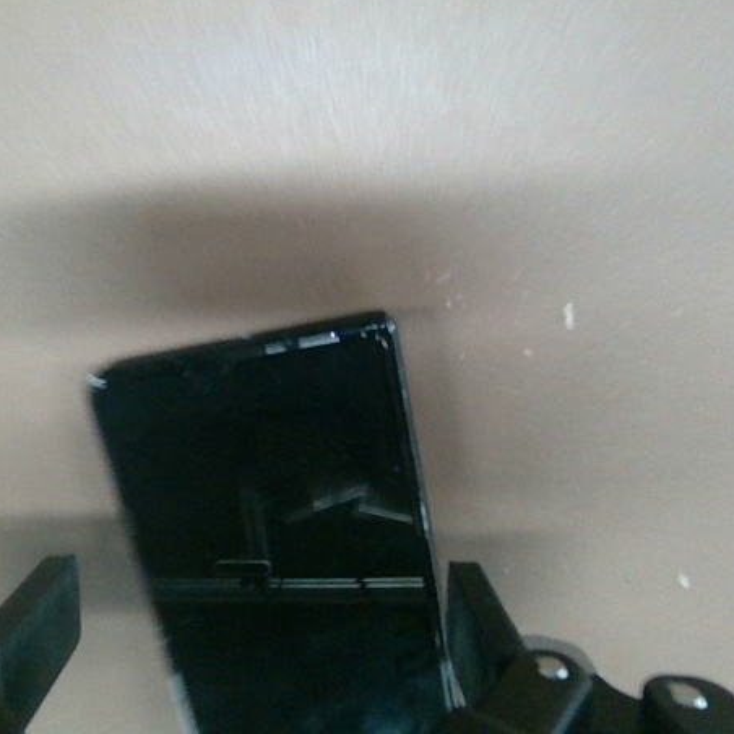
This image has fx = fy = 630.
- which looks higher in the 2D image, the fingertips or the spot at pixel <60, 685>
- the fingertips
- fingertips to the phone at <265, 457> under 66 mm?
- yes
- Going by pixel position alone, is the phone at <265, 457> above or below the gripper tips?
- above
